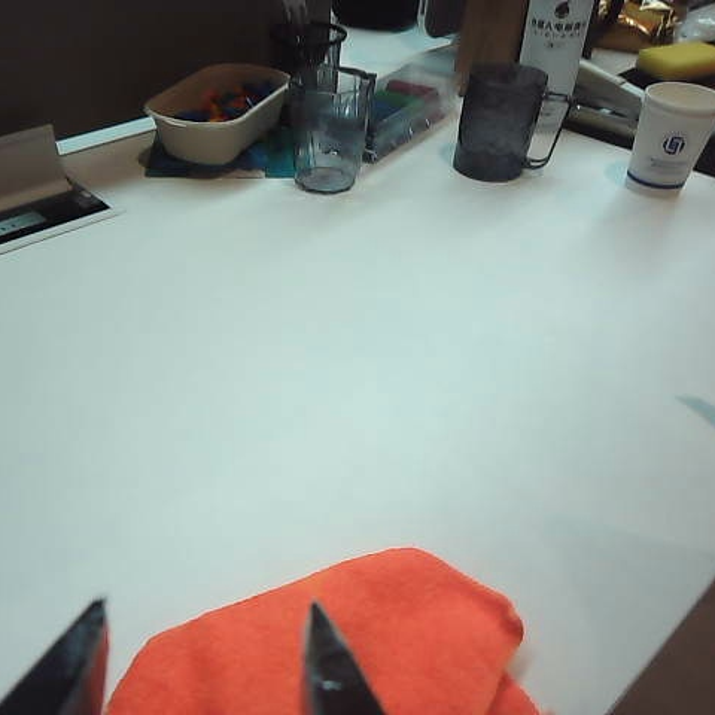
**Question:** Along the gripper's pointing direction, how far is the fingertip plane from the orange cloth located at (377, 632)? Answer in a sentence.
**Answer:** The fingertips would draw even with the orange cloth located at (377, 632) after a forward move of 0.146 meters.

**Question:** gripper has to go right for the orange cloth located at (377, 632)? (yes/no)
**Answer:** Yes.

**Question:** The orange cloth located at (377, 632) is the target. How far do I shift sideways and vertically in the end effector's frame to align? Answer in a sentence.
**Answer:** To center the orange cloth located at (377, 632) on the tool axis, the gripper moves 0.057 meters to the right and 0.179 meters down.

